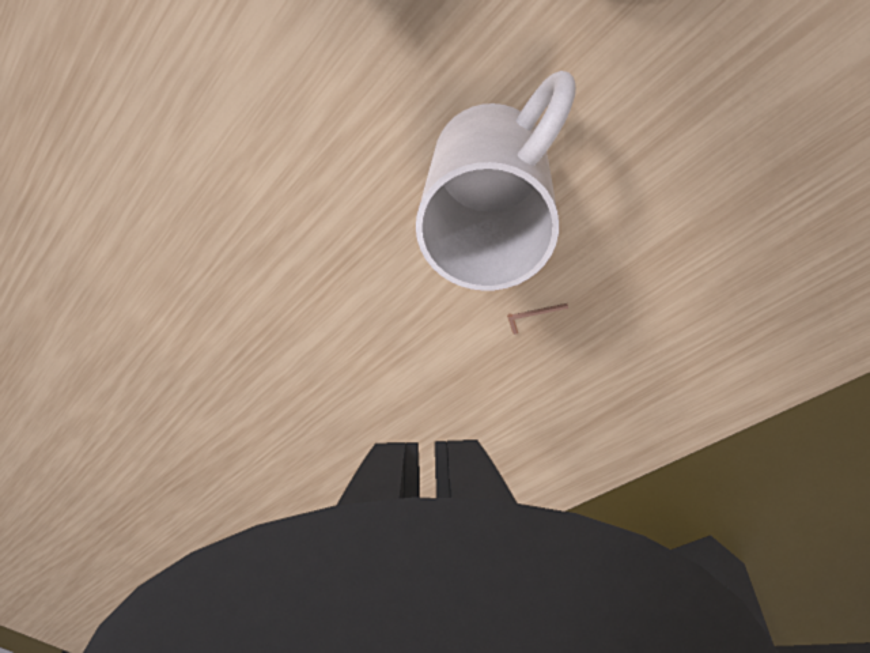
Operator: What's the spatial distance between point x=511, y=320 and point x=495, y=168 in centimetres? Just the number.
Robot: 17.2
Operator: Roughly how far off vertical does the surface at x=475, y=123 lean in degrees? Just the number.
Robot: 0
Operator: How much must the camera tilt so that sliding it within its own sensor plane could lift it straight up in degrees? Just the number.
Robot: 52
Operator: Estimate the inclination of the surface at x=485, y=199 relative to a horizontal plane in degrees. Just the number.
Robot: 0
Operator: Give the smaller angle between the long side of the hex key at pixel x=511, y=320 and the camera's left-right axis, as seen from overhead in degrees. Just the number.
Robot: 19
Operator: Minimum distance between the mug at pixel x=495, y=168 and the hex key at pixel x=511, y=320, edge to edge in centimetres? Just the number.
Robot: 8.0
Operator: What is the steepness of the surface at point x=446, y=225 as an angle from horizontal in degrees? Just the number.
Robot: 90
